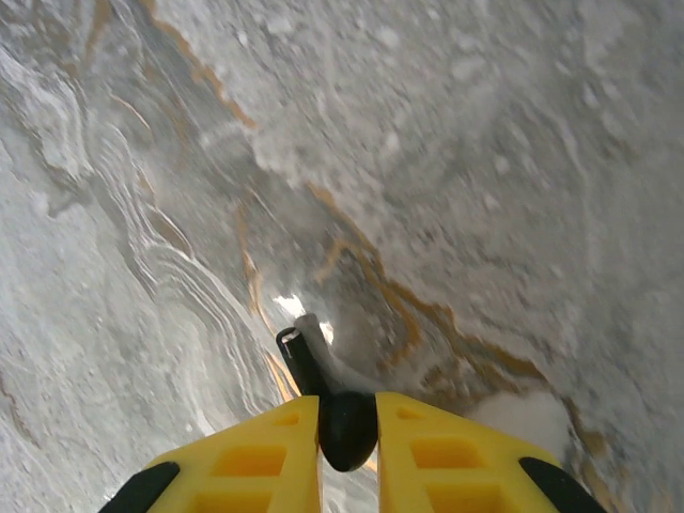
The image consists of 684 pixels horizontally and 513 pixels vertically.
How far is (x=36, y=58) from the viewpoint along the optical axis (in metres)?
0.108

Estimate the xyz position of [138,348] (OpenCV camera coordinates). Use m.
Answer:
(-0.059, 0.026, 0.119)

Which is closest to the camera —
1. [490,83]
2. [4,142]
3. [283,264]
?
[490,83]

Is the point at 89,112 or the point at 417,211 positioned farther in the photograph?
the point at 89,112

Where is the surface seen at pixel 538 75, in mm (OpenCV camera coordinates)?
(33, -31, 71)

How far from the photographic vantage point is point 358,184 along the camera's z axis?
0.282ft

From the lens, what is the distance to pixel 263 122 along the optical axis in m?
0.090

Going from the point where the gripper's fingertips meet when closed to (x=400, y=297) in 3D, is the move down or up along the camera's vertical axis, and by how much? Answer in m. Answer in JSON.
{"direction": "up", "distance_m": 0.027}

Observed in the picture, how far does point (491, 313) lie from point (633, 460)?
0.126 feet

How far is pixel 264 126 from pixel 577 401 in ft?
0.278

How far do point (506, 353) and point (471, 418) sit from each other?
17 mm

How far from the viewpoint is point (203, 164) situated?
9.8cm

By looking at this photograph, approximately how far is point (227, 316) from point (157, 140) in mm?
46

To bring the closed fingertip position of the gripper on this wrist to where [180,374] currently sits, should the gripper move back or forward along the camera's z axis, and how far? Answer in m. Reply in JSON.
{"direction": "forward", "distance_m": 0.022}

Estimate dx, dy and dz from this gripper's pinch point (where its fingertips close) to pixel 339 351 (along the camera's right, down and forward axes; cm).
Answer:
(-0.2, -1.4, 0.3)

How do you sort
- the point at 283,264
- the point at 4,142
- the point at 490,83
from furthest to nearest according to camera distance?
the point at 4,142 → the point at 283,264 → the point at 490,83

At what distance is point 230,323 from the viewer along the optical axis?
10.5 centimetres

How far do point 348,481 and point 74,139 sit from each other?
0.114m

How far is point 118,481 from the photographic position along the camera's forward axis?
0.449 ft

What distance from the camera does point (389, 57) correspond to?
7.8cm

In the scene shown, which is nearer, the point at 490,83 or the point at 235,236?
the point at 490,83

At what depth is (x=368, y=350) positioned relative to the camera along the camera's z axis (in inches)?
3.69

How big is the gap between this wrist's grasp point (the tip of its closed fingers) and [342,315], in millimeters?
22

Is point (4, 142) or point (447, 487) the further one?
point (4, 142)

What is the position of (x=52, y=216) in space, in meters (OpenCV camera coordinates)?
(-0.084, -0.012, 0.119)

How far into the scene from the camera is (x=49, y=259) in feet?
0.406
